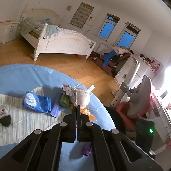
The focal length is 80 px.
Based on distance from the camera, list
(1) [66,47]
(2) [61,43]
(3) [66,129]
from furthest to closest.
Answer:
(1) [66,47] → (2) [61,43] → (3) [66,129]

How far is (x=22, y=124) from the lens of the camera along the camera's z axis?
133mm

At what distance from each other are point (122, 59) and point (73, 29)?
270.8 centimetres

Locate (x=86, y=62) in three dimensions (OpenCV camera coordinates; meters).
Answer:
(0.051, -0.719, 2.544)

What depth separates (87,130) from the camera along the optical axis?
7.3cm

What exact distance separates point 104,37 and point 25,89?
3907mm

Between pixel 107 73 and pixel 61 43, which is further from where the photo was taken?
pixel 107 73

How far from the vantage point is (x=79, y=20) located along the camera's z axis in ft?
10.04

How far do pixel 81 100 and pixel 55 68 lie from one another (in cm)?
134.9

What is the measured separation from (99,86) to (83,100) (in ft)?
5.11

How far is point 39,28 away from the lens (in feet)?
3.73

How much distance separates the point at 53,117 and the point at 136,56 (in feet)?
11.52

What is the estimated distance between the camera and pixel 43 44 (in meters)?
1.16

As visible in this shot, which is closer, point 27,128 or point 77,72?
point 27,128

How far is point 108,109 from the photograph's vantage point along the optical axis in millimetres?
562

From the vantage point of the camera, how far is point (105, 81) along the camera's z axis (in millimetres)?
2140

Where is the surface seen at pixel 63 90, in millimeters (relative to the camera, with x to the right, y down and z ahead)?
(-65, 15, 241)

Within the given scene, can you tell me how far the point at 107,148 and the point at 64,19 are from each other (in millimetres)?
4212

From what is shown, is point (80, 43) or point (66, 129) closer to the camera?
point (66, 129)

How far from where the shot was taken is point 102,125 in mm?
255

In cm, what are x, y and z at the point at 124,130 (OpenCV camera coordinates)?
(28.1, 30.6, 46.7)

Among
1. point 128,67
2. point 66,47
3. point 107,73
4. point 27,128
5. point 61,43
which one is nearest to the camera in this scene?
point 27,128

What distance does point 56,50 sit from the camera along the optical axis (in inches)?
61.10
